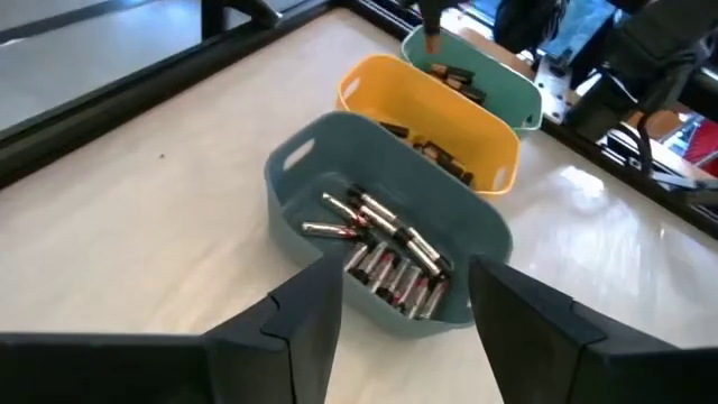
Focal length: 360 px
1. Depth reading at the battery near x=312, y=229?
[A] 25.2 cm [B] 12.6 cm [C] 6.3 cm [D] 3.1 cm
A
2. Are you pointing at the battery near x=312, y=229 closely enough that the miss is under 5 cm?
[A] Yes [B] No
B
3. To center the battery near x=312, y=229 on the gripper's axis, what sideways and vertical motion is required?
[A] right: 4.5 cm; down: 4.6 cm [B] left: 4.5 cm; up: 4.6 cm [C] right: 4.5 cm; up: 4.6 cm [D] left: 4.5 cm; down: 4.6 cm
D
